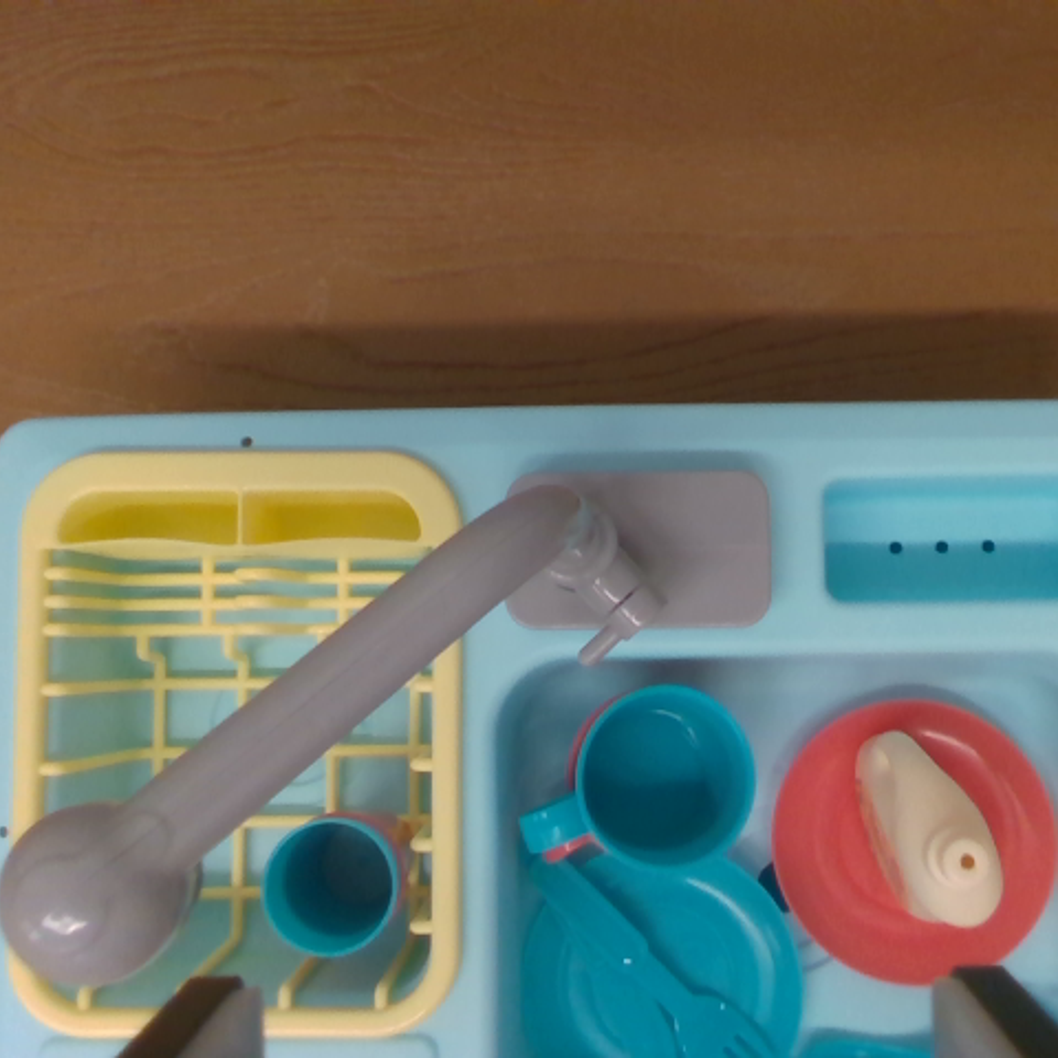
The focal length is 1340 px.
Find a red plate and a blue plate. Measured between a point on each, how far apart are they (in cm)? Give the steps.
Red plate: at (838, 891), depth ≈ 47.6 cm
Blue plate: at (715, 926), depth ≈ 47.8 cm
Gap across the image ≈ 4.5 cm
Depth gap = 47.8 - 47.6 = 0.2 cm
Straight-line distance = sqrt(gap across the image^2 + depth gap^2) = sqrt(4.5^2 + 0.2^2) = 4.5 cm
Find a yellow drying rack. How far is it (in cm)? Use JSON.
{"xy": [157, 552], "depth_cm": 45.4}
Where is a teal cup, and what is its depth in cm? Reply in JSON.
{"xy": [666, 772], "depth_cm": 46.9}
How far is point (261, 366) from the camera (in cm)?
54.6
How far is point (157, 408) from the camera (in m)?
0.547
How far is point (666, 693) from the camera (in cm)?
43.3
